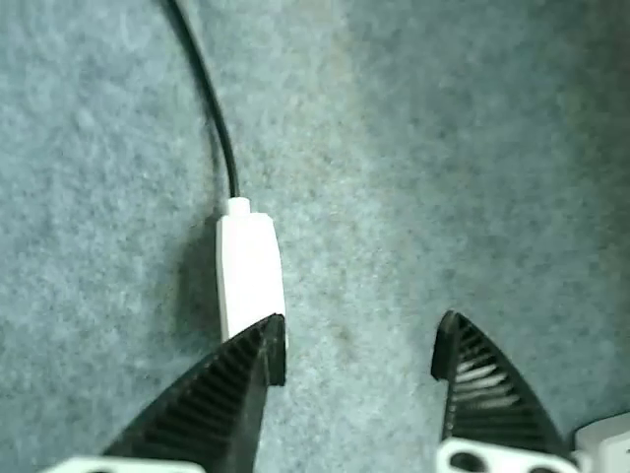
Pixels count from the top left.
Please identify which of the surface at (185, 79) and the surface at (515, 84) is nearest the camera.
surface at (185, 79)

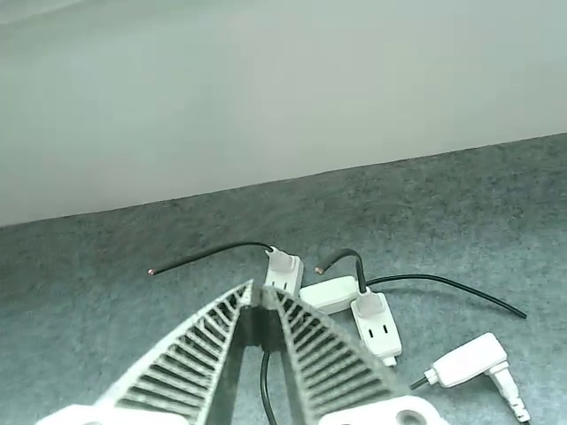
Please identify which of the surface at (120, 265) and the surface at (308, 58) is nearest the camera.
surface at (308, 58)

